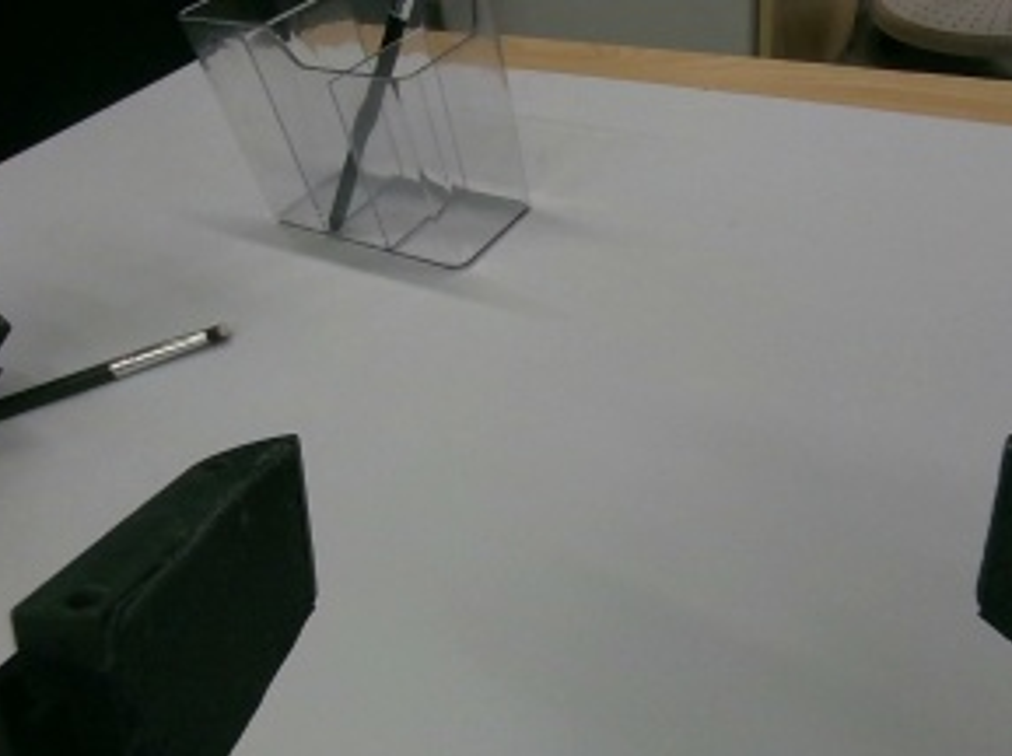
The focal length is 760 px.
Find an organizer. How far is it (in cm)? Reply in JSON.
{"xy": [435, 159], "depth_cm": 30.1}
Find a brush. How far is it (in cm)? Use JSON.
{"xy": [50, 393], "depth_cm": 30.8}
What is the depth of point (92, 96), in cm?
105.2
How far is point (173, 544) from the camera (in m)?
0.066
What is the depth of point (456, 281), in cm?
33.0
